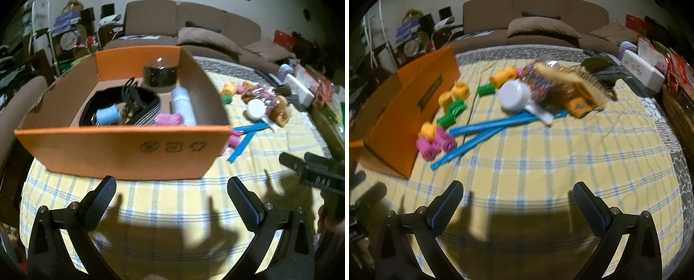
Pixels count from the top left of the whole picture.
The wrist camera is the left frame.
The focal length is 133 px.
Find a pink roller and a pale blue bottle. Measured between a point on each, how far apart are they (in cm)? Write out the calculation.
Pink roller: at (169, 119), depth ≈ 14.4 cm
Pale blue bottle: at (183, 103), depth ≈ 20.5 cm
Gap in the image plane ≈ 4.0 cm
Depth gap = 20.5 - 14.4 = 6.1 cm
Total distance = √(gap in the image plane² + depth gap²) = √(4.0² + 6.1²) = 7.3 cm
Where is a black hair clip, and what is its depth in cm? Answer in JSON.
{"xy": [131, 94], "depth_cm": 20.2}
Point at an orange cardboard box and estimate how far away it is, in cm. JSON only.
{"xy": [121, 148], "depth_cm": 10.0}
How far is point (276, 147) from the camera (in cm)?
20.6
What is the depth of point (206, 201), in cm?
14.2
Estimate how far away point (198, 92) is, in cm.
19.3
